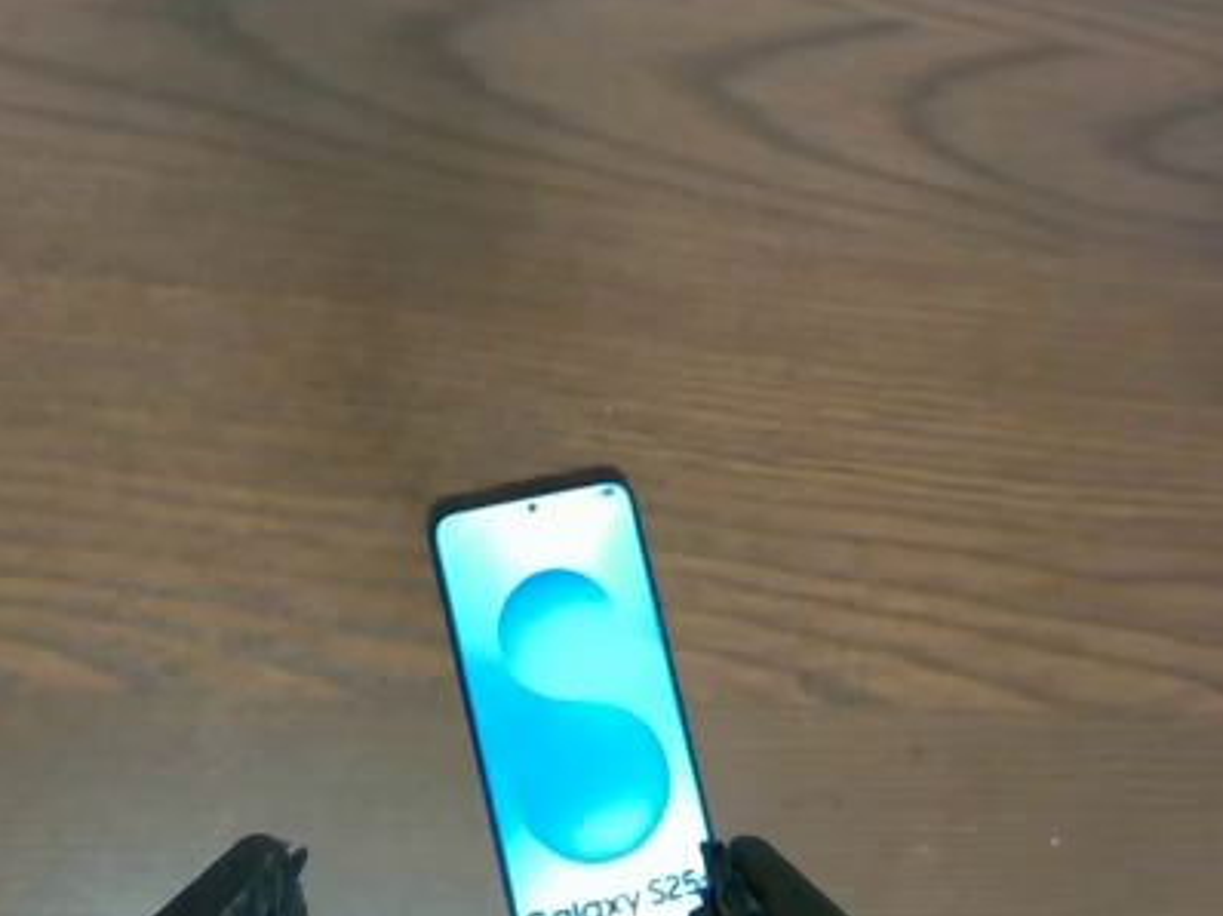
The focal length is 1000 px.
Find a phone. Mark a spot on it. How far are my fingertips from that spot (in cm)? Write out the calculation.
Where the fingertips would meet: at (483, 895), depth ≈ 9.5 cm
Phone: at (585, 754), depth ≈ 34.6 cm
Forward = object depth - fingertip depth = 34.6 - 9.5 = 25.1 cm
Right of the fingertips ≈ 3.3 cm
Down from the fingertips ≈ 4.0 cm
Total distance = √(forward² + right² + down²) = √(25.1² + 3.3² + 4.0²) = 25.6 cm
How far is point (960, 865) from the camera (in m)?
0.372
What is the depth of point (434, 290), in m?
0.367
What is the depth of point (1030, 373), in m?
0.405
